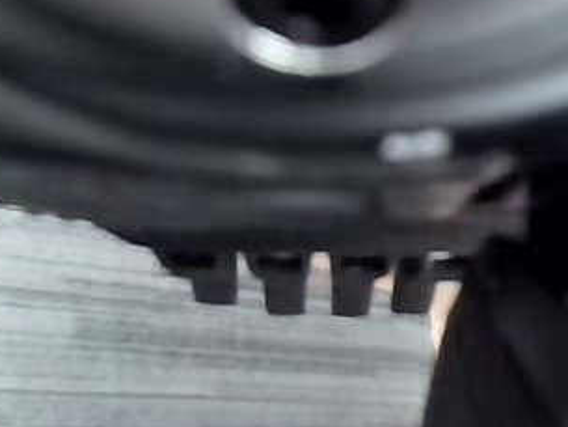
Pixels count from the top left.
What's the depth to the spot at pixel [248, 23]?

5 centimeters

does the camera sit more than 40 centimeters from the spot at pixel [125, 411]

Yep

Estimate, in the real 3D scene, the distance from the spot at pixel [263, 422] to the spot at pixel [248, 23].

61 centimeters

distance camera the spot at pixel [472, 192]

6 centimeters

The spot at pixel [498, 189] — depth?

6 centimeters

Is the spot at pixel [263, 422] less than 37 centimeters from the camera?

Nope

